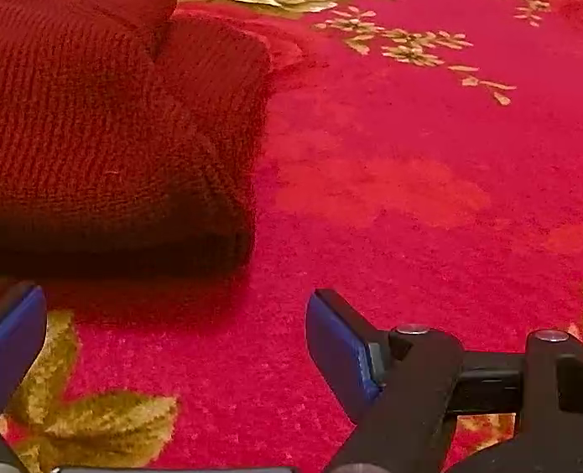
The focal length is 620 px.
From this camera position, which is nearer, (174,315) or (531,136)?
(174,315)

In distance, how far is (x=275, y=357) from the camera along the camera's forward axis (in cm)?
28.2

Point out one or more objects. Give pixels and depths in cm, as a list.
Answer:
- garment (49, 125): 29.1 cm

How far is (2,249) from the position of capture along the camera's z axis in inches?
11.61

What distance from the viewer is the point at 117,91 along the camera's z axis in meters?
0.304

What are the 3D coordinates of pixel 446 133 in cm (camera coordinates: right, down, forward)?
(11.0, -6.9, 43.0)

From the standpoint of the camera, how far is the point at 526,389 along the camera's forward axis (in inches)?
3.22

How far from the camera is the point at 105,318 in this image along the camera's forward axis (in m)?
0.292

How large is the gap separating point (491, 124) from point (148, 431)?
0.325 meters

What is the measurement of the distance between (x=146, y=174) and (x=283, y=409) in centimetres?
11.9

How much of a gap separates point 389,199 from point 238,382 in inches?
6.02

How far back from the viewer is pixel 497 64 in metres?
0.526

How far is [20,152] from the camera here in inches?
11.01

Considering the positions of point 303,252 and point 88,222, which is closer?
point 88,222

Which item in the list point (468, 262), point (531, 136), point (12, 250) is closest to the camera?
point (12, 250)

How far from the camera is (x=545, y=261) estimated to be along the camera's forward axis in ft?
1.104

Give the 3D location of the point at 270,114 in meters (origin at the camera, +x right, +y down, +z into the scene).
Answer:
(-0.014, -0.086, 0.439)

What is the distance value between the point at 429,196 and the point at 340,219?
2.37 inches
